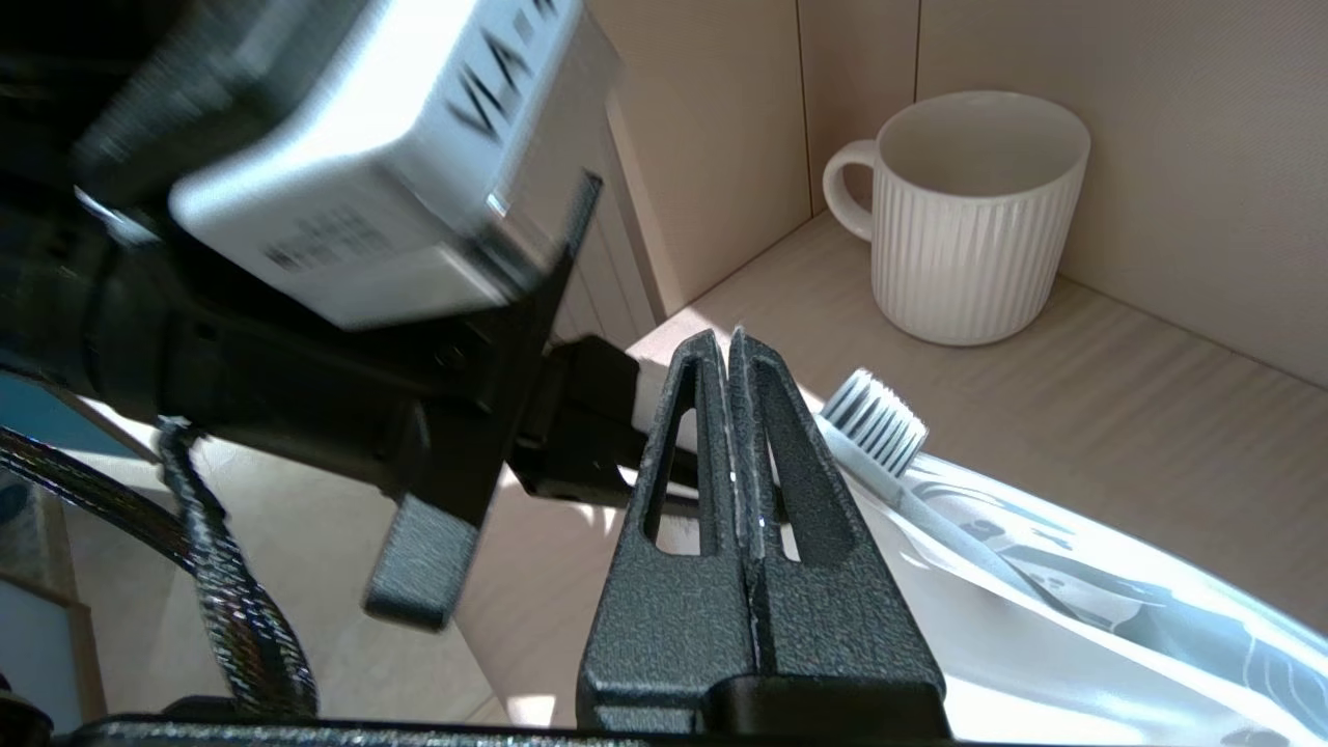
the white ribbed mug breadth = 124 mm
